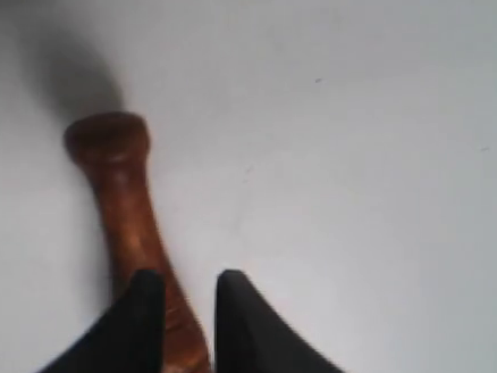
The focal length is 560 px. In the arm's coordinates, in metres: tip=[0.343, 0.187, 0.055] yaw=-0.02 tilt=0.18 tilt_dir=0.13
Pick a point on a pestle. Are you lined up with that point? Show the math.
Pestle: at (118, 189)
Spot straight below the gripper: (157, 246)
Offset right in the image ≈ -0.011 m
Offset up in the image ≈ 0.019 m
Image right, in the arm's axes = (cos(yaw), sin(yaw)) = (cos(-0.02), sin(-0.02)) = (1.000, -0.020)
Image up, in the arm's axes = (-sin(yaw), cos(yaw)) = (0.020, 1.000)
Move = offset right × image right + offset up × image up = -0.011 × (1.000, -0.020) + 0.019 × (0.020, 1.000) = (-0.011, 0.019) m
Goal = tip + move = (0.343, 0.187) + (-0.011, 0.019) = (0.332, 0.206) m
Distance to move = √((-0.011)² + 0.019²) = 0.022 m
Lined up (within 0.02 m)? 0.022 ≥ 0.02, so no
